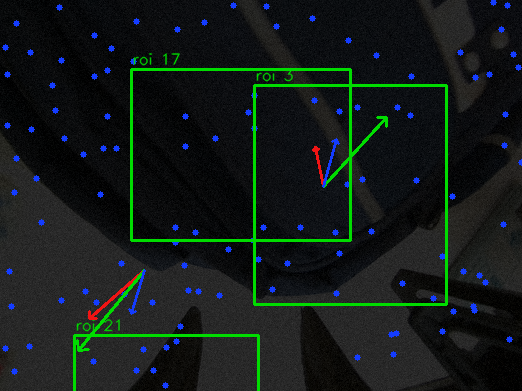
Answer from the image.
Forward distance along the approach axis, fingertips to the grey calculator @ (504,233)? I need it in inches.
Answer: 6.7 inches
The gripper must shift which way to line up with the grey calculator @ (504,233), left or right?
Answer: right
